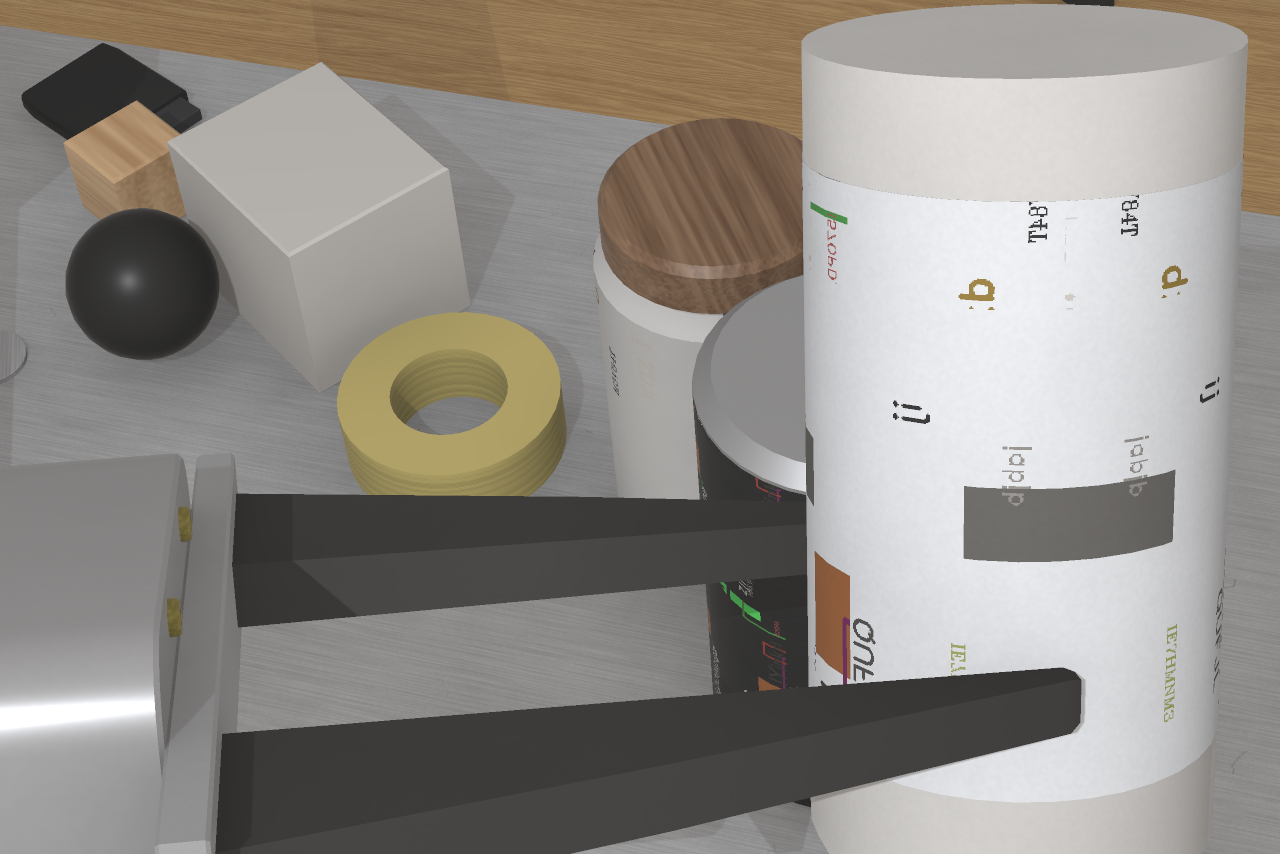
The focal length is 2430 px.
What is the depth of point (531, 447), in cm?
64.0
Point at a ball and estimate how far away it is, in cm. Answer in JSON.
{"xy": [142, 284], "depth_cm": 66.5}
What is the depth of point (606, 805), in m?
0.29
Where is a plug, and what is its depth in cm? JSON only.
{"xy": [105, 93], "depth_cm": 76.8}
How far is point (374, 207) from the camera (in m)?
0.65
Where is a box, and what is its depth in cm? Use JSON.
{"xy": [321, 220], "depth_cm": 65.1}
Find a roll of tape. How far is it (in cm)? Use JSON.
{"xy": [445, 371], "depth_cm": 67.0}
